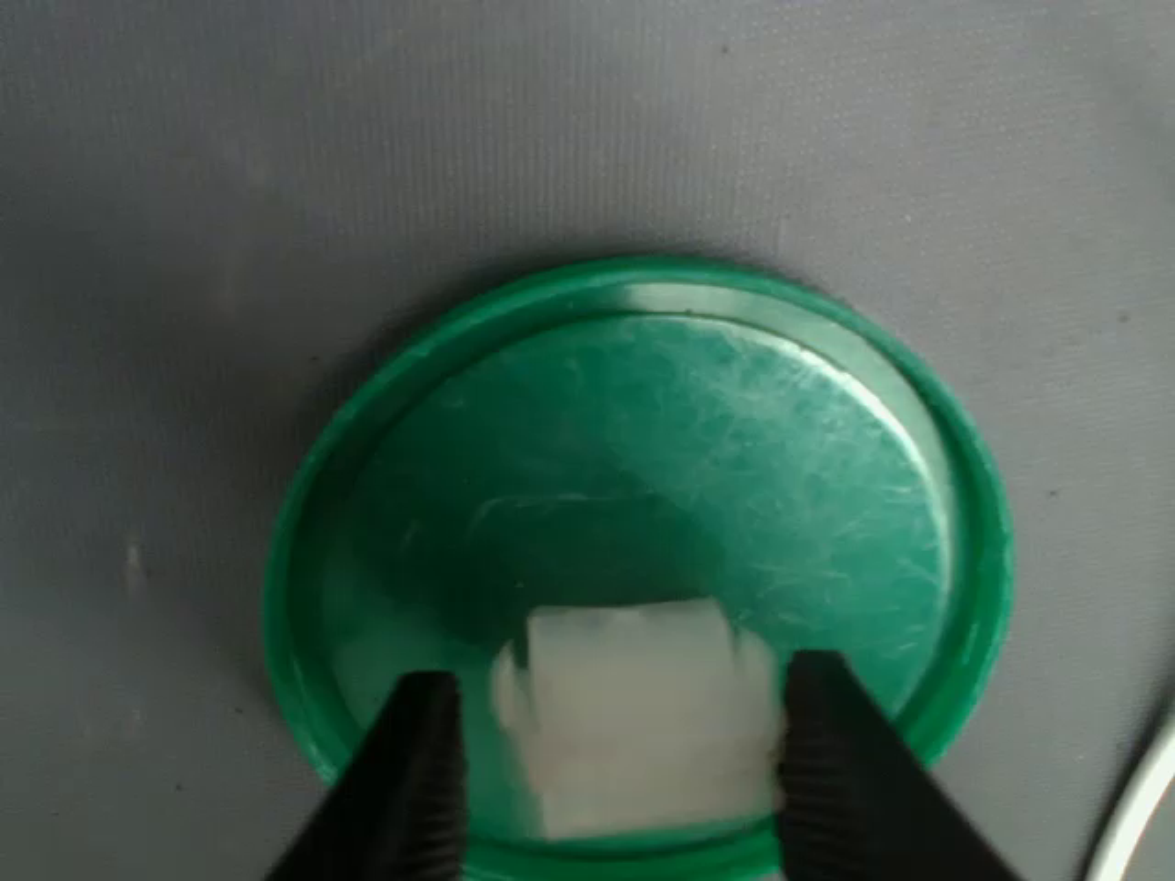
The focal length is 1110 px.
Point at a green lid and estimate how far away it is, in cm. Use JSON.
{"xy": [737, 421], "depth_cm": 12.1}
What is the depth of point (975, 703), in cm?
14.5
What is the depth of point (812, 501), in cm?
12.5
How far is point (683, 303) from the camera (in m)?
0.115
